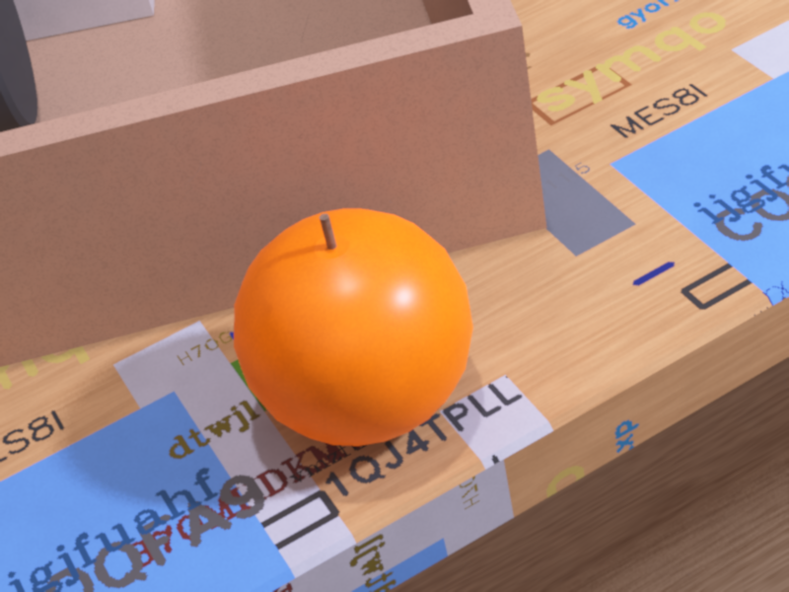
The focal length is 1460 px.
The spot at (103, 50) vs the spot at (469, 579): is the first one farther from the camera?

No.

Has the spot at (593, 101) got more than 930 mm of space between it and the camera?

No.

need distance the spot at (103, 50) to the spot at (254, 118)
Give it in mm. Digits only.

176

